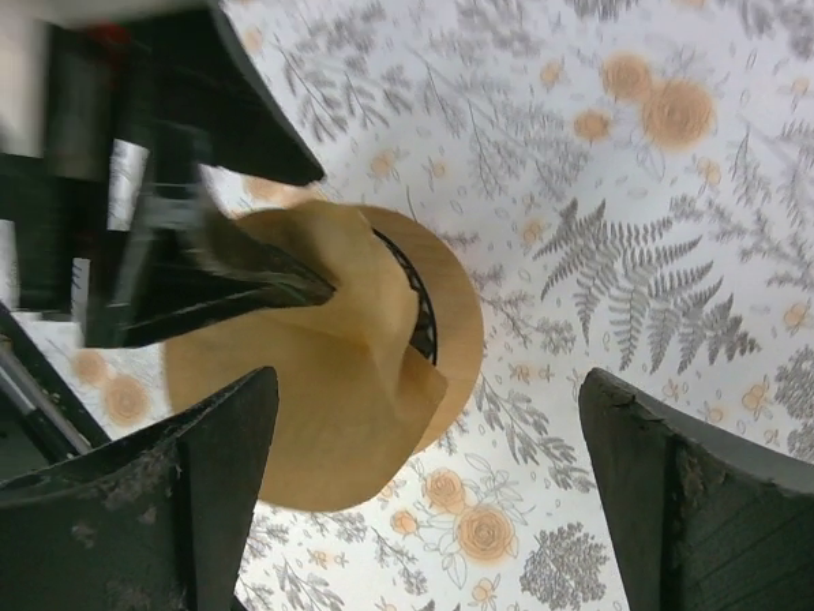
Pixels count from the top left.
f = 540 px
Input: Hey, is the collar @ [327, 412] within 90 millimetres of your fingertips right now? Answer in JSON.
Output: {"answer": true}
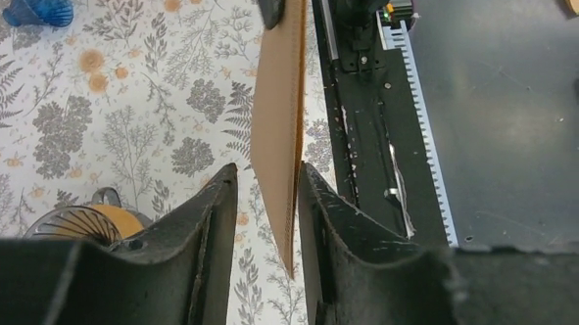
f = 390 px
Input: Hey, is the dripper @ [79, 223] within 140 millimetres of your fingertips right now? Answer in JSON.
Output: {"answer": false}
